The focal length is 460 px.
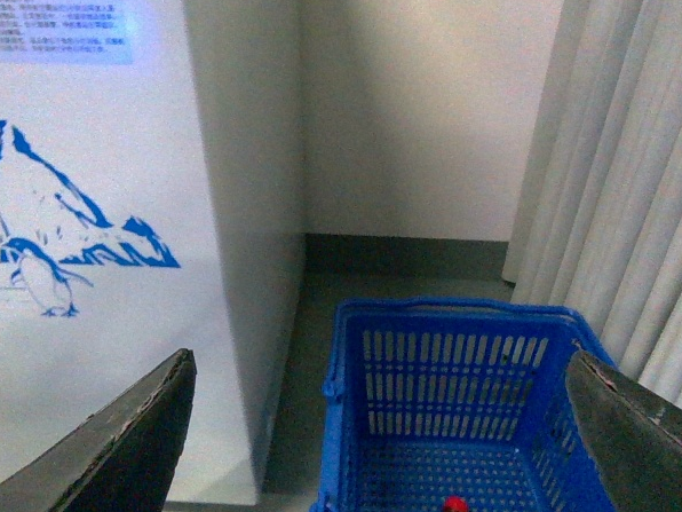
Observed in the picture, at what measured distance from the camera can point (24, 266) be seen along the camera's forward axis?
0.346 meters

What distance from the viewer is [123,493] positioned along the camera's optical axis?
7.2 cm

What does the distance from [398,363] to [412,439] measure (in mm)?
148

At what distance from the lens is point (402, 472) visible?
0.653m

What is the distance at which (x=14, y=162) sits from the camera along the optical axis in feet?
1.014

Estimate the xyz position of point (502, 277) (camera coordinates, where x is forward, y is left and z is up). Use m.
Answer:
(1.045, -0.372, -0.050)

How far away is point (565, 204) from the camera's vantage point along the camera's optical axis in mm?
660

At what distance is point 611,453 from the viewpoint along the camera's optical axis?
0.278 feet

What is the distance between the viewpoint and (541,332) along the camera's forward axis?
53.7cm

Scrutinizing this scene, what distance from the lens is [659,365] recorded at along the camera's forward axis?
1.636ft

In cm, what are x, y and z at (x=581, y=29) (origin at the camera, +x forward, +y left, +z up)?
(68.2, -36.0, 33.9)

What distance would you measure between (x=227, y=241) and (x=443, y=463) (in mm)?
500

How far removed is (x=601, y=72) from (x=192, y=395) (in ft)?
2.098

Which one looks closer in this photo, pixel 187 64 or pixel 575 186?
pixel 187 64

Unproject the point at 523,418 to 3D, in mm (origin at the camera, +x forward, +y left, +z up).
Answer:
(651, -264, -235)

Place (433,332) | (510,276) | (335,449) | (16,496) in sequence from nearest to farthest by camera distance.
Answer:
(16,496)
(335,449)
(433,332)
(510,276)

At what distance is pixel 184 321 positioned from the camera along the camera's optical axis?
0.371 m

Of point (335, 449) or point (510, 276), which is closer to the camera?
point (335, 449)

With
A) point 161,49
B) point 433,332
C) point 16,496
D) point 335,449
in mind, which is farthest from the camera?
point 433,332

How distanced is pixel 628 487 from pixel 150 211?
0.318 m

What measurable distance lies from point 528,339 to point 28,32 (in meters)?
0.561

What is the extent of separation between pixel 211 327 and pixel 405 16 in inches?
25.59

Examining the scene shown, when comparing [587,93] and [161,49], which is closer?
[161,49]
